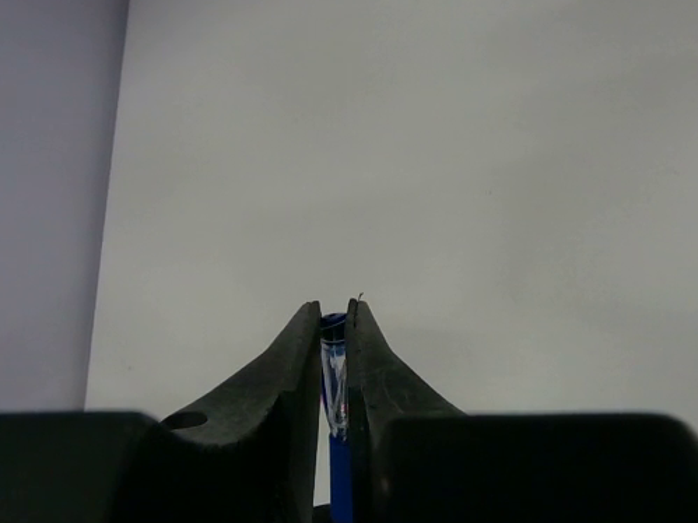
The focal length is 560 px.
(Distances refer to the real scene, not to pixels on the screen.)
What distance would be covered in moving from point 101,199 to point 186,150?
0.709 feet

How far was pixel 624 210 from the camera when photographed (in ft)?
0.796

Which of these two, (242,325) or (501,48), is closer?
(501,48)

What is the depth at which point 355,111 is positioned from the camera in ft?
1.215

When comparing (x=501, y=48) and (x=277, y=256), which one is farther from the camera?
(x=277, y=256)

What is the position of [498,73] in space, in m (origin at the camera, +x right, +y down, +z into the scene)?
(0.081, -0.102, 0.295)

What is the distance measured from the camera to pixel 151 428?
35 mm

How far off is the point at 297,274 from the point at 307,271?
0.011m

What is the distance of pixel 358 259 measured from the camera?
0.354 metres

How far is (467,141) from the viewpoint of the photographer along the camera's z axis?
0.999ft

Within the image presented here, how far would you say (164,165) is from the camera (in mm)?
560

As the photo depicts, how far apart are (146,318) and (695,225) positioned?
0.483m

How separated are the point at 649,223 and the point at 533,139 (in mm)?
72

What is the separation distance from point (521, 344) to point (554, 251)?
49 millimetres

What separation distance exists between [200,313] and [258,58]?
22.4cm

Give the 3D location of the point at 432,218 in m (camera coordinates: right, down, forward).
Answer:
(0.048, -0.025, 0.317)

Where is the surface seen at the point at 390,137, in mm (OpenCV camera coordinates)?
(26, -78, 346)

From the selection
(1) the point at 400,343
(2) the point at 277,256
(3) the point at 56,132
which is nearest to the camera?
(1) the point at 400,343

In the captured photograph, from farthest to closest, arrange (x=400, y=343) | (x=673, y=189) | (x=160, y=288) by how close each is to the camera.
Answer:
(x=160, y=288) > (x=400, y=343) > (x=673, y=189)

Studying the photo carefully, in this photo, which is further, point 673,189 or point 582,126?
point 582,126

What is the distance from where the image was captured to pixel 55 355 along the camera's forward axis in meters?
0.639

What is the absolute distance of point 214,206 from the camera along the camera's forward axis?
48.4 cm

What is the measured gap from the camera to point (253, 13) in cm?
47.4
